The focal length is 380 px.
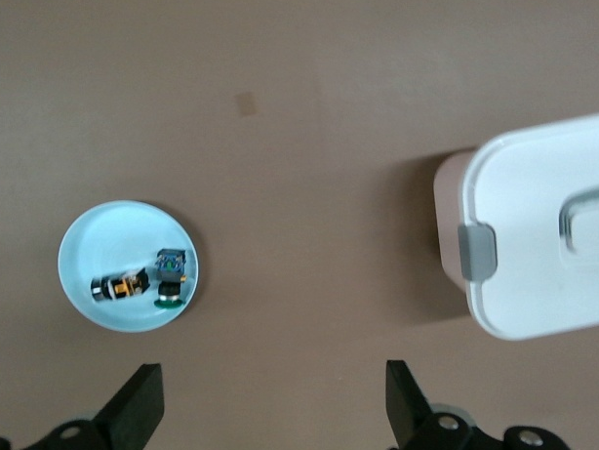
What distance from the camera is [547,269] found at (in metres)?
0.412

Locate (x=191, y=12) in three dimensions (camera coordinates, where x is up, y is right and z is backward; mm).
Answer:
(270, -137, -476)

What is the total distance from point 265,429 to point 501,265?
434mm

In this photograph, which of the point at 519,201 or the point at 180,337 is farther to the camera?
the point at 180,337

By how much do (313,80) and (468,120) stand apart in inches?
8.90

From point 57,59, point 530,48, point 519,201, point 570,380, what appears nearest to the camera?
point 519,201

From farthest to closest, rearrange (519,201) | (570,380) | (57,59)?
(570,380) > (57,59) > (519,201)

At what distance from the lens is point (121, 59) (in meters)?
0.480

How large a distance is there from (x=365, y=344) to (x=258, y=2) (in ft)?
1.651

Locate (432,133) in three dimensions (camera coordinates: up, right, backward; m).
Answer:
(0.129, 0.187, -0.529)

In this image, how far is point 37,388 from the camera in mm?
554

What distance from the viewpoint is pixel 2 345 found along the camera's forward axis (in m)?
0.538

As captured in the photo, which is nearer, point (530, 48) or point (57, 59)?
point (57, 59)

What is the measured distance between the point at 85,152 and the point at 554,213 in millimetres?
571

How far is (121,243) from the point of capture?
522mm

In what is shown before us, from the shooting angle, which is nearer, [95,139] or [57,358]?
[95,139]

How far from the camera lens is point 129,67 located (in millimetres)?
483

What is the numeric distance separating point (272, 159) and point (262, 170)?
0.065 feet

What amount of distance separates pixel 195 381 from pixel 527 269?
47.7 cm

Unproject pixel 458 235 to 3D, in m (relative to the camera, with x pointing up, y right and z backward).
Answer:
(-0.012, 0.176, -0.417)

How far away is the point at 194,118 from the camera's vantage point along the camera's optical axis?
1.644ft

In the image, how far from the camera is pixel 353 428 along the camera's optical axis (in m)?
0.608

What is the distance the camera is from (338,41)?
497 mm
